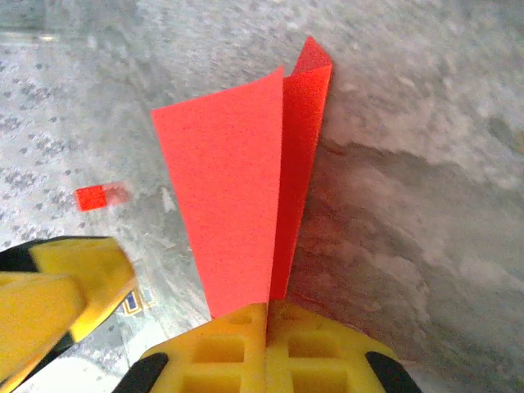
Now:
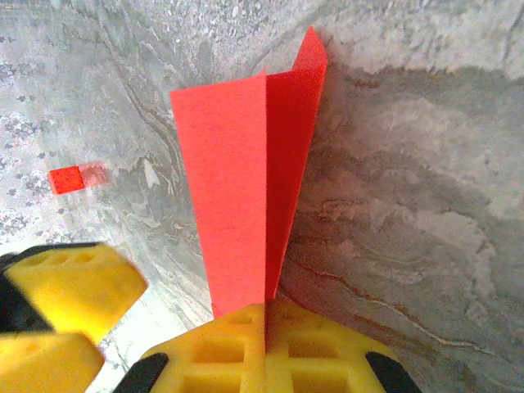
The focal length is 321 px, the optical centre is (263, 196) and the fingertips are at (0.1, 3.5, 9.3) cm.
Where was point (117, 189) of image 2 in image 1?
[137, 210]
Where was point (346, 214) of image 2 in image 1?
[324, 250]
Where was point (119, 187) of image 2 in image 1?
[139, 209]
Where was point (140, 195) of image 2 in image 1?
[157, 218]
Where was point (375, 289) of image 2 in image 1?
[347, 314]
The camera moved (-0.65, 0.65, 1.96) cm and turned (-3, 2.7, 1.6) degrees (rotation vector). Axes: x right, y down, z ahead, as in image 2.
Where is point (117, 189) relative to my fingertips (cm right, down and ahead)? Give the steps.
Same point in image 1: (137, 210)
Lens distortion: small
With the camera's turn undone = (137, 210) rotated by (3, -2.7, -1.6) degrees = (120, 197)
Disparity in y = 197 - 189 = 8 px, too small to triangulate
Estimated depth ~ 26.5 cm
Right of the camera = (x - centre x) * depth / focal length = (117 - 263) * 26.5 / 321 = -12.1 cm
Down from the camera = (y - centre y) * depth / focal length = (189 - 196) * 26.5 / 321 = -0.6 cm
From the fingertips = (right, down, depth) - fingertips = (-12.1, -0.6, 26.5) - (0.1, 3.5, 9.3) = (-12.2, -4.1, 17.2) cm
Is that point where the fingertips would close? no
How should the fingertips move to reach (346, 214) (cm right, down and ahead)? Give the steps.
Same point in image 1: (324, 250)
Lens distortion: small
With the camera's turn undone = (324, 250) rotated by (3, -2.7, -1.6) degrees = (309, 231)
Disparity in x = 309 - 346 = -37 px
Pixels from centre = 309 - 263 = 46 px
Depth = (focal length * move right - pixels from centre * move ahead) / disparity = (321 * (-0.65) - 46 * 1.96) / (-37) = (-208.65 - 90.16) / (-37) = -298.81 / (-37) = 8.1 cm
Right of the camera = (x - centre x) * depth / focal length = (346 - 263) * 8.1 / 321 = 2.1 cm
Down from the camera = (y - centre y) * depth / focal length = (214 - 196) * 8.1 / 321 = 0.5 cm
From the fingertips = (right, down, depth) - fingertips = (2.1, 0.5, 8.1) - (0.1, 3.5, 9.3) = (2.0, -3.0, -1.2) cm
Is that point where the fingertips would close? no
